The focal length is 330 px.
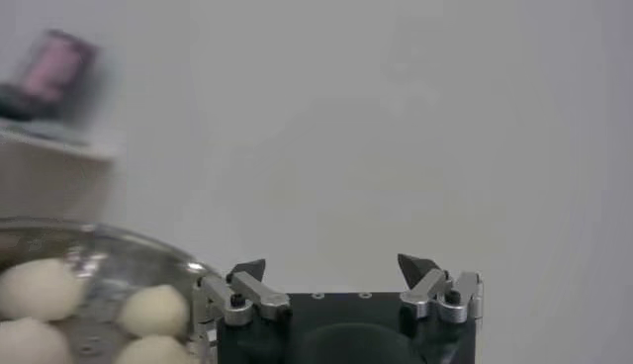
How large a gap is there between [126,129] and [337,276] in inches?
28.96

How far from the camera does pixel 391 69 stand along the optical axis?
0.615m

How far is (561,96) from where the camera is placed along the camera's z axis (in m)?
0.504

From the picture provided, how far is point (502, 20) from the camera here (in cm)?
56.6

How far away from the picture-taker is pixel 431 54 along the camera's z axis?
1.927ft

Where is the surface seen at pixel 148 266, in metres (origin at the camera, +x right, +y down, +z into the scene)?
(-0.232, 0.107, 0.441)

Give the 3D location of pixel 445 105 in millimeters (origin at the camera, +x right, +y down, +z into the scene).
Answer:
(216, -141, 556)

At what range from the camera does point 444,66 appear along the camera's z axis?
573 millimetres

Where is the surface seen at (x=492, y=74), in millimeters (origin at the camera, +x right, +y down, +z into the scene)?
(288, -189, 539)

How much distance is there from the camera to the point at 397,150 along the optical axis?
0.574 meters

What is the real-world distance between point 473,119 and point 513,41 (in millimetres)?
157

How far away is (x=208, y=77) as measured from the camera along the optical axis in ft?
2.684

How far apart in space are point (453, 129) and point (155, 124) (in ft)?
2.403

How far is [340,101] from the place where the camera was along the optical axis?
2.119 ft

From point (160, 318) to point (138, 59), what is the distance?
0.847 metres

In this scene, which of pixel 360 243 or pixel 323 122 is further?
pixel 323 122

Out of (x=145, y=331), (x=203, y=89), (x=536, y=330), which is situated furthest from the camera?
(x=203, y=89)

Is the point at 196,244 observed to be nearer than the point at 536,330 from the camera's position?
No

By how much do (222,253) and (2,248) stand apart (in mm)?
367

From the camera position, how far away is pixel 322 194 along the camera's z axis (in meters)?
0.616

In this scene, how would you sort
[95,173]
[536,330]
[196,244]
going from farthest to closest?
[95,173], [196,244], [536,330]

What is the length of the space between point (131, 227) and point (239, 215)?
0.335 meters

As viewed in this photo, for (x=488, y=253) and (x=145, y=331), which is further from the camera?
(x=488, y=253)
